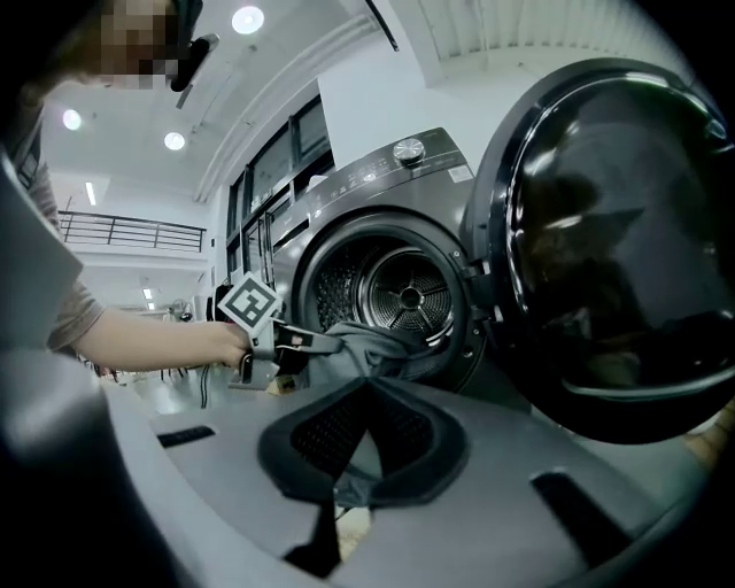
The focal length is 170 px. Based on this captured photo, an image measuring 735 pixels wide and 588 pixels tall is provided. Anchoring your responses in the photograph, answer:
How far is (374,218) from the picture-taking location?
35.7 centimetres

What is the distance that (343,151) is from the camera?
1457 millimetres

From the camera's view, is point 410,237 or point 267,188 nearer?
point 410,237

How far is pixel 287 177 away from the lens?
7.385 feet

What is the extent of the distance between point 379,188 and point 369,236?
103 millimetres

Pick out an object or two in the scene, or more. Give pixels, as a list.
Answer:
- garment (369,343)

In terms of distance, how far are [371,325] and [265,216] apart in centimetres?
291.6

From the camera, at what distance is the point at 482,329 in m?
0.26

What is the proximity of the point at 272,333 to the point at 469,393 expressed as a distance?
344mm

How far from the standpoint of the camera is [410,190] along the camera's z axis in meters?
0.31

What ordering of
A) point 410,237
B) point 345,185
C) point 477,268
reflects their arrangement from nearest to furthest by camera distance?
point 477,268, point 410,237, point 345,185

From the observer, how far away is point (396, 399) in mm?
79

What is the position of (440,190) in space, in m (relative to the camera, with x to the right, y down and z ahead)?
(0.136, -0.193, 0.285)

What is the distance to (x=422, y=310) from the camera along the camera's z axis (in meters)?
0.76

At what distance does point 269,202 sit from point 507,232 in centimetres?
333.1

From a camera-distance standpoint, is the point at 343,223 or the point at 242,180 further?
the point at 242,180

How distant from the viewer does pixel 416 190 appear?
0.30 metres

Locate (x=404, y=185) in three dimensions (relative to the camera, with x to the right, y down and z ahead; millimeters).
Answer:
(74, -214, 311)
